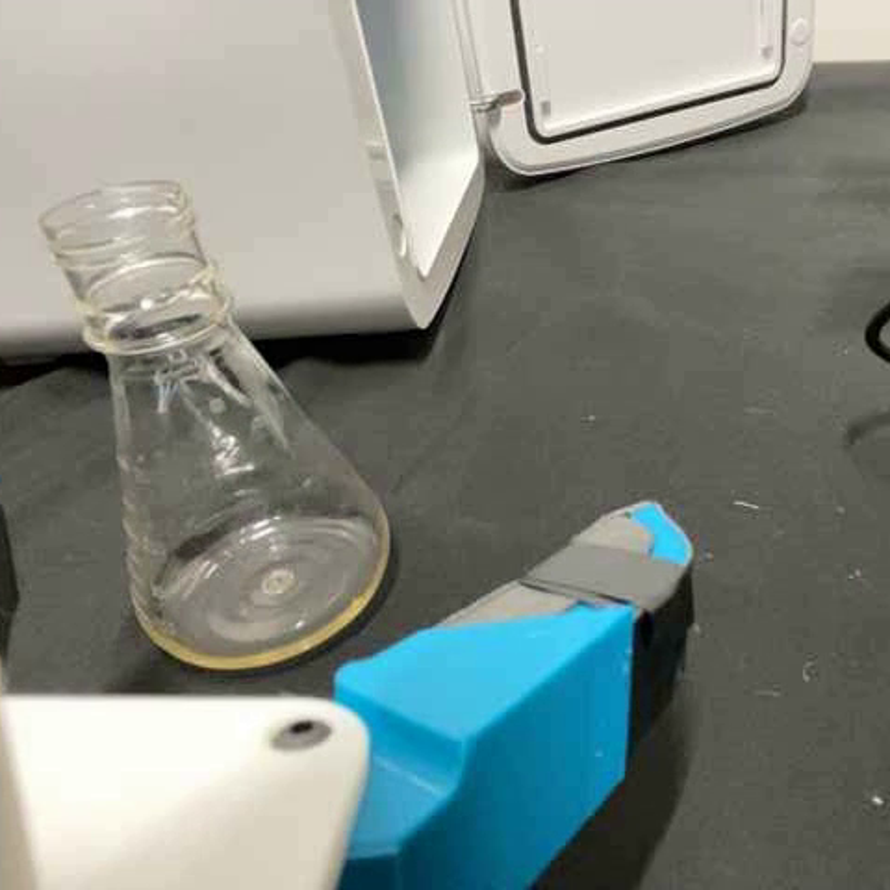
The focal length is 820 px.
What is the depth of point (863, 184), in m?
0.52
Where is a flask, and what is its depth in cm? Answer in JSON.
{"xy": [253, 527], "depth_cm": 23.5}
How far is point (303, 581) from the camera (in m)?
0.24
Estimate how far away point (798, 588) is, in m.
0.25
